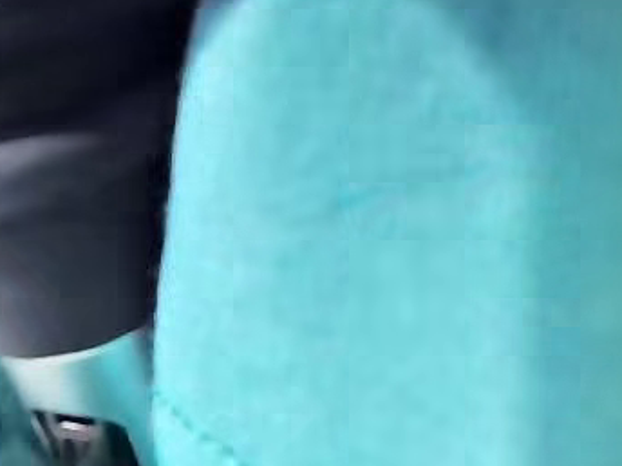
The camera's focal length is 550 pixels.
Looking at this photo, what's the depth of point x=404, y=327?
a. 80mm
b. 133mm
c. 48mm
c

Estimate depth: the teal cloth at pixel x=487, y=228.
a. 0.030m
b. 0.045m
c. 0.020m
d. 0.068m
b

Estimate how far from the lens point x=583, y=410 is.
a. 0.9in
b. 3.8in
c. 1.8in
c

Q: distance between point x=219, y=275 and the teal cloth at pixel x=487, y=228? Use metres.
0.023m

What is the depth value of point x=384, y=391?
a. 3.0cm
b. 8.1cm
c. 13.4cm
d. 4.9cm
d

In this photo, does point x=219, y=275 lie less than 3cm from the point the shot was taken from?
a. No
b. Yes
a

